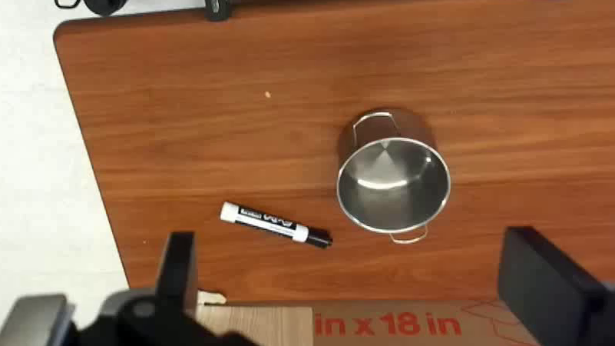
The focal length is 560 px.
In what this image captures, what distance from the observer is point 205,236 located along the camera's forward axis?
2.033 ft

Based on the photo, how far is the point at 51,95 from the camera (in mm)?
1394

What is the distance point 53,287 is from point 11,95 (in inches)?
28.07

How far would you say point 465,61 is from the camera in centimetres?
50.6

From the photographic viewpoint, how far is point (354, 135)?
1.639ft

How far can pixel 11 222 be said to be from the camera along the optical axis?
5.385 ft

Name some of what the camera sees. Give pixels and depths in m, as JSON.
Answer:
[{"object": "pot", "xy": [394, 186], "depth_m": 0.564}, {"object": "marker", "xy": [276, 224], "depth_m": 0.588}, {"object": "brown table", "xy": [192, 130], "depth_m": 0.543}]

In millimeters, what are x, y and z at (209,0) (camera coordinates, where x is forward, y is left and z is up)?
(462, 81, 142)

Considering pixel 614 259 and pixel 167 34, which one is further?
pixel 614 259

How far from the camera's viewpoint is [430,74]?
51.2 cm

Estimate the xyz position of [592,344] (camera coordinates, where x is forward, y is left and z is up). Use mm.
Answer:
(100, -48, -29)

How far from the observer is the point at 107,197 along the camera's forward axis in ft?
1.935

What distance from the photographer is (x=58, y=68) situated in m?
1.352

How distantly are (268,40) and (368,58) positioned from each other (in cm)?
9.0

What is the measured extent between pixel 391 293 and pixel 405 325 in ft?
0.140

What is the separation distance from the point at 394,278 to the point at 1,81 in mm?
1187

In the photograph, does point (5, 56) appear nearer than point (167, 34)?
No

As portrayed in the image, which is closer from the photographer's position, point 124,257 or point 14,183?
point 124,257
